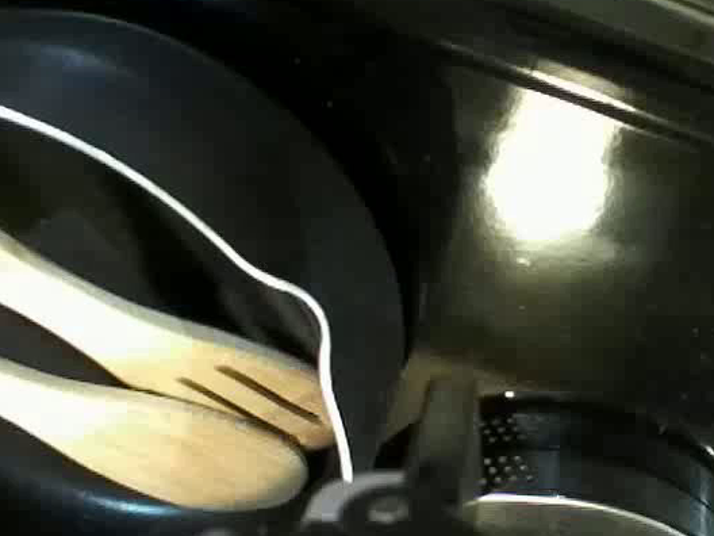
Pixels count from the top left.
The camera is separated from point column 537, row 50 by 30.3 centimetres.
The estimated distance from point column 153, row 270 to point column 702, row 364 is 19.8 centimetres.
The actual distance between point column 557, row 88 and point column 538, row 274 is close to 7.0 centimetres.
